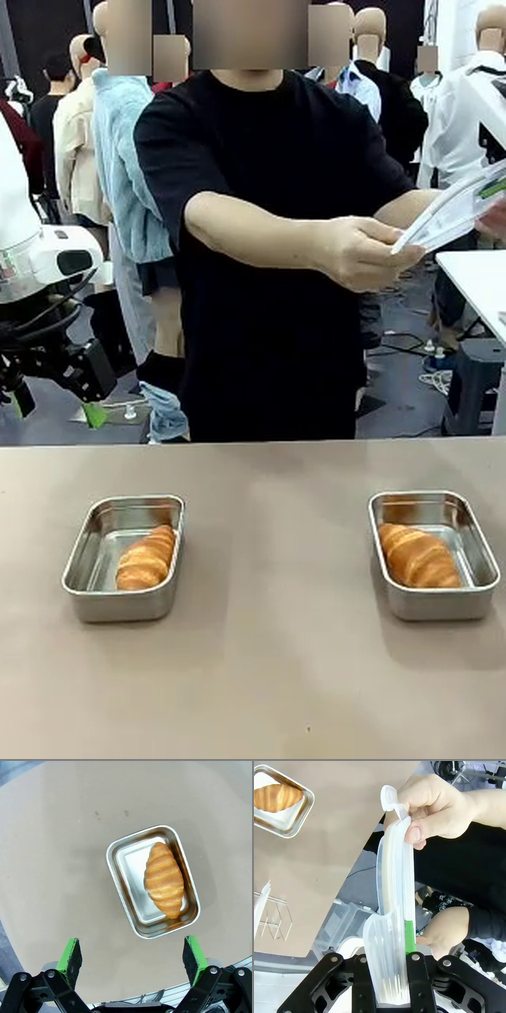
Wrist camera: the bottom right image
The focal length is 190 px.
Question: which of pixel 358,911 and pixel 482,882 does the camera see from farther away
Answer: pixel 358,911

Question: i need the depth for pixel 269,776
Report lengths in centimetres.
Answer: 35

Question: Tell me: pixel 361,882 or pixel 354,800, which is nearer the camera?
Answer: pixel 354,800

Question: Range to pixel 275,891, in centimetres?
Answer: 50

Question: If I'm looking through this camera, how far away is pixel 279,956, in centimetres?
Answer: 163

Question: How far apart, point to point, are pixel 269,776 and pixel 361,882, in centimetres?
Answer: 158

